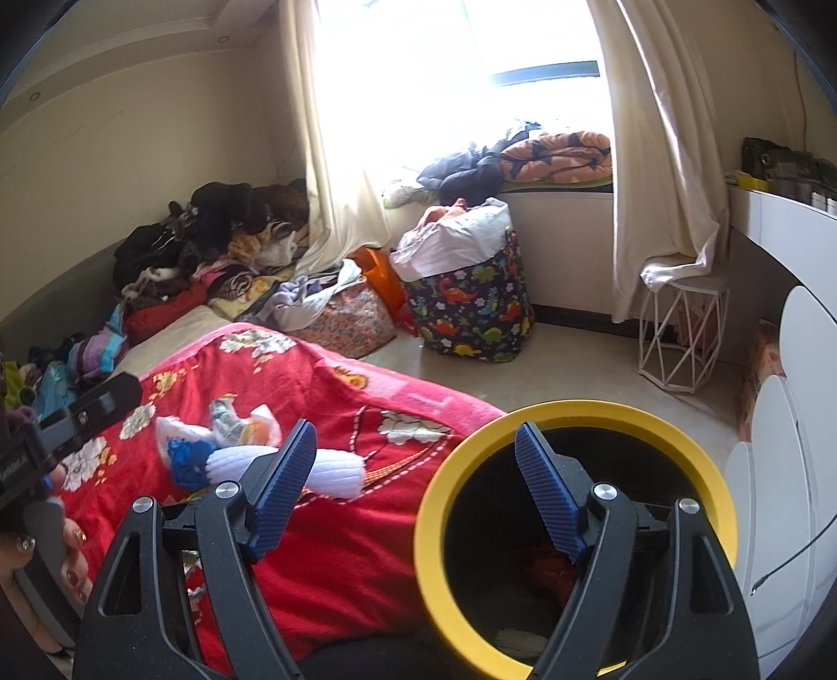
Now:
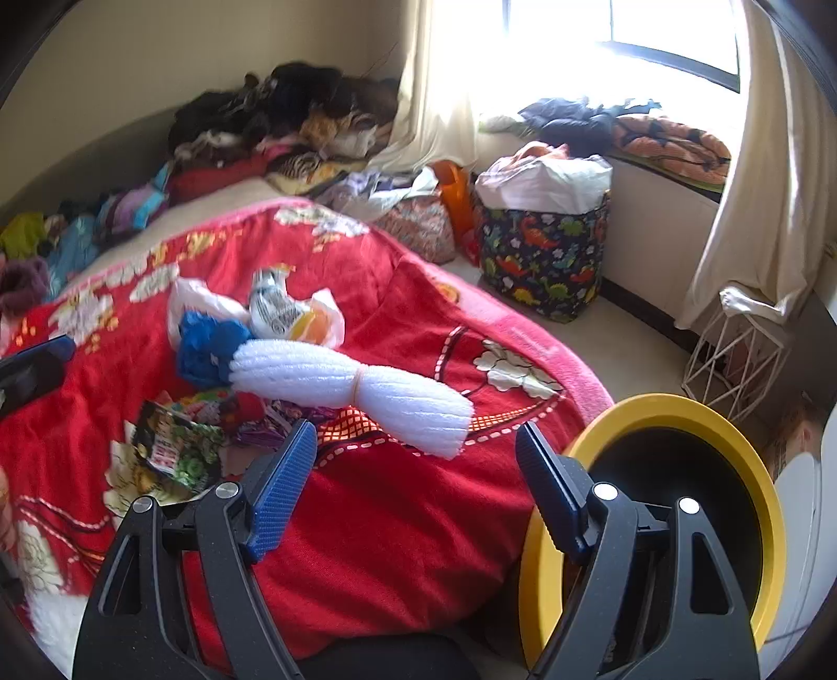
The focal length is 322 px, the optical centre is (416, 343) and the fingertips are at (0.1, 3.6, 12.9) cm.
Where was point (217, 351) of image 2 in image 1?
[197, 462]
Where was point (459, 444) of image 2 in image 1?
[357, 487]
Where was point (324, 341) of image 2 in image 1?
[268, 441]
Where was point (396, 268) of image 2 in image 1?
[314, 373]
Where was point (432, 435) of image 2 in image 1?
[334, 485]
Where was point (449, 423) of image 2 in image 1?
[345, 474]
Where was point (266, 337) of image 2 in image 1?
[226, 446]
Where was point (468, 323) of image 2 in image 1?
[370, 402]
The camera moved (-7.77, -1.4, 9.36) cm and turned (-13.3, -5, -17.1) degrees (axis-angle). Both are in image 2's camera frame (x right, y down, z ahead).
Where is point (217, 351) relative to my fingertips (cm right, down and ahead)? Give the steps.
In image 1: (197, 462)
Lens distortion: too large to triangulate
Depth by eye ≈ 20.4 cm
Right of the camera ≈ -14.7 cm
Down from the camera ≈ 0.6 cm
Offset = (right, down, depth) − fingertips = (-14.7, 0.6, 20.4) − (0.1, 3.6, 12.9) = (-14.8, -3.0, 7.5) cm
Between the fingers? no
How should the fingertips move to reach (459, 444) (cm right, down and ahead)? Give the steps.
In image 1: (357, 487)
Lens distortion: too large to triangulate
Depth by eye ≈ 17.8 cm
Right of the camera ≈ 2.4 cm
Down from the camera ≈ 5.8 cm
Offset = (right, down, depth) − fingertips = (2.4, 5.8, 17.8) − (0.1, 3.6, 12.9) = (2.3, 2.2, 4.9) cm
Between the fingers? no
